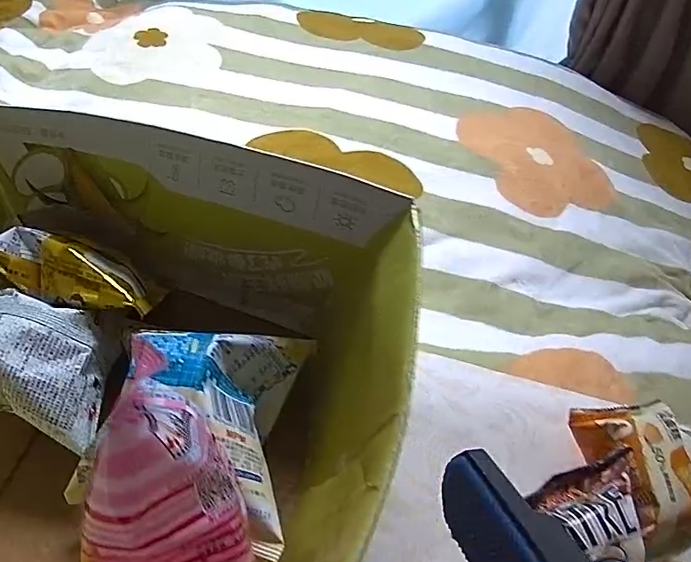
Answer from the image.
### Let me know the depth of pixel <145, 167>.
Roughly 12.1 inches from the viewpoint.

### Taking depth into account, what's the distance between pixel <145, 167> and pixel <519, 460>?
~11.8 inches

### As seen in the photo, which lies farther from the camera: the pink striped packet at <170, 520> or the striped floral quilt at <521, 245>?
I'd go with the striped floral quilt.

